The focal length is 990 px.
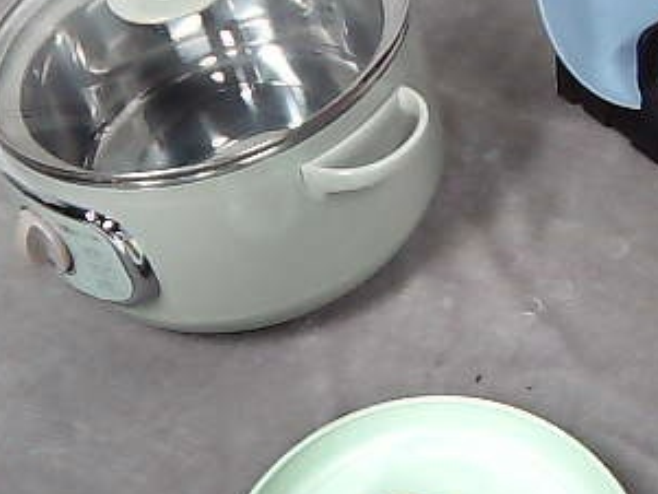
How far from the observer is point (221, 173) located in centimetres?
47.0

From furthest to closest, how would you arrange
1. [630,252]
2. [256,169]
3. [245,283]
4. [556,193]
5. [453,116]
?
[453,116] → [556,193] → [630,252] → [245,283] → [256,169]

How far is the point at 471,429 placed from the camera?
49.0 cm

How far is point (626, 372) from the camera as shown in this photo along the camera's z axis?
50.9cm

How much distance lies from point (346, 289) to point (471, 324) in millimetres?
73

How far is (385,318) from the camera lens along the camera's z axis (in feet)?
1.860

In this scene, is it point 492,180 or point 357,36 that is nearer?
point 357,36

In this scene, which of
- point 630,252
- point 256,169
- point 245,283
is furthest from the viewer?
point 630,252

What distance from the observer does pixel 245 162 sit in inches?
18.56

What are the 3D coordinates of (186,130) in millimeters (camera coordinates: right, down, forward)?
(-85, -70, 609)

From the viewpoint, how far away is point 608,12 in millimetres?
603

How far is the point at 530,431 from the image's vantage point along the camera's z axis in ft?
1.565

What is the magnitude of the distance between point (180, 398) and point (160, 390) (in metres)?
0.015

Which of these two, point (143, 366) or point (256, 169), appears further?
point (143, 366)

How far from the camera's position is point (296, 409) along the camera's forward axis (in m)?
0.537

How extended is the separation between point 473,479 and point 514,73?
323 mm

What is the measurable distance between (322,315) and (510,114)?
0.648 ft

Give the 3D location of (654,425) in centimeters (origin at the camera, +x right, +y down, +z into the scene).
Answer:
(16.4, 8.9, 48.5)

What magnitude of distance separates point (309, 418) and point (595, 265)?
0.186 metres

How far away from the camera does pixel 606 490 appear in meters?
0.445

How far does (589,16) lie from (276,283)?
251 mm

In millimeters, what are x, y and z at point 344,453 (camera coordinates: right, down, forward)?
(8, 105, 495)

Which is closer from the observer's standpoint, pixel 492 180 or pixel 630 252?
pixel 630 252
